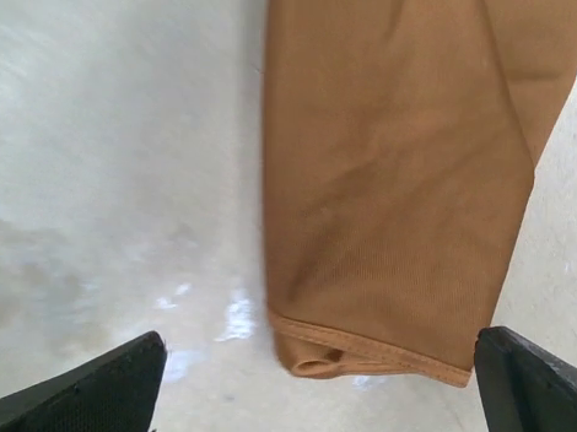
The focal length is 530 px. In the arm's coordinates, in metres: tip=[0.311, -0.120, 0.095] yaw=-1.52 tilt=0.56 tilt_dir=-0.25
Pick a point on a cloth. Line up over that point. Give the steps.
Cloth: at (429, 42)
Spot straight below the gripper: (304, 264)
Error right in the image ~ 0.047 m
Error up in the image ~ 0.084 m
Image right, in the arm's axes = (cos(yaw), sin(yaw)) = (cos(-1.52), sin(-1.52)) = (0.051, -0.999)
Image up, in the arm's axes = (-sin(yaw), cos(yaw)) = (0.999, 0.051)
Move = error right * image right + error up * image up = 0.047 * (0.051, -0.999) + 0.084 * (0.999, 0.051) = (0.086, -0.043) m
New position = tip + move = (0.311, -0.120) + (0.086, -0.043) = (0.397, -0.163) m
Length of the move = sqrt(0.086**2 + (-0.043)**2) = 0.096 m
Already lined up (within 0.02 m)? 0.096 >= 0.02, so no
